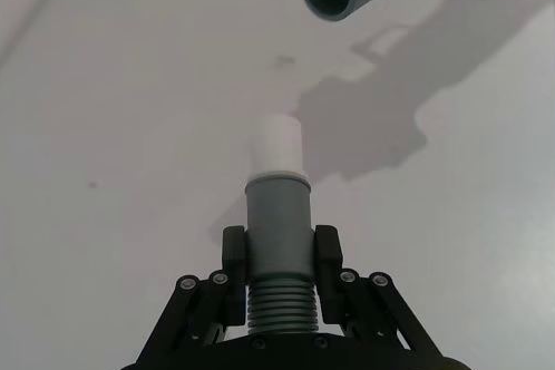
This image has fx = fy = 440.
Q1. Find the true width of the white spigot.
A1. Approximately 20 mm

